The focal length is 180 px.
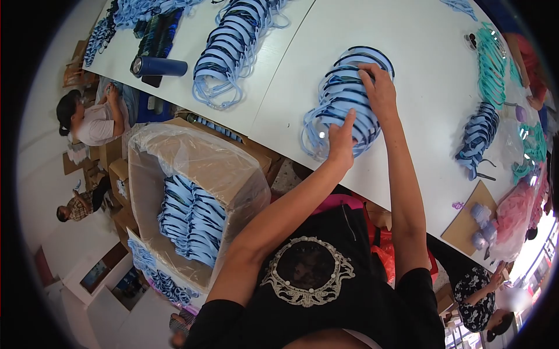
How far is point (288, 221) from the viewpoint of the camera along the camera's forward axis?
0.32 metres

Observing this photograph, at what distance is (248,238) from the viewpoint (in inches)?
11.98

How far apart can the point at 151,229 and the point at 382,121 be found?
937mm

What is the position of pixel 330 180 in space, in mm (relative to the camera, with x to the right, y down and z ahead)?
(78, 7, 348)

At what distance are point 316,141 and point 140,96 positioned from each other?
4.920 ft

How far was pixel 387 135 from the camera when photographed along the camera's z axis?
0.34 m

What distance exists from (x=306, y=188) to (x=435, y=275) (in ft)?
5.68

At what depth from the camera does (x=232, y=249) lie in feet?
0.98

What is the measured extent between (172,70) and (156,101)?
54.34 inches

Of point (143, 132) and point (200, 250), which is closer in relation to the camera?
point (143, 132)

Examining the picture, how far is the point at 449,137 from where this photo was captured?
0.46 m

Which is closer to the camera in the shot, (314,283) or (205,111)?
(314,283)

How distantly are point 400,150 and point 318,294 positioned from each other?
12.50 inches

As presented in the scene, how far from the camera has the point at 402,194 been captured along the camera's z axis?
0.32 metres

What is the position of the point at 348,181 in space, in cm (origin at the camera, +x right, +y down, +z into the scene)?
(19.3, 1.5, 58.0)

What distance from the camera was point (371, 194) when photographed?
561 mm

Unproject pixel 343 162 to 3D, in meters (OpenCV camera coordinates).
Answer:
(0.108, -0.028, 0.357)

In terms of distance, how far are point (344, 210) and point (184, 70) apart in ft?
2.56

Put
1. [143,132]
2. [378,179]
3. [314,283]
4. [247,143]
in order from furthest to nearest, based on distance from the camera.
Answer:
[247,143], [378,179], [143,132], [314,283]

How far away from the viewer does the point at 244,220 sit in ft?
1.26

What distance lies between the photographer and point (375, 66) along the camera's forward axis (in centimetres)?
32.0

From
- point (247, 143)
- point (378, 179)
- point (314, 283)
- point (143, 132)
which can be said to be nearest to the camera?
point (314, 283)
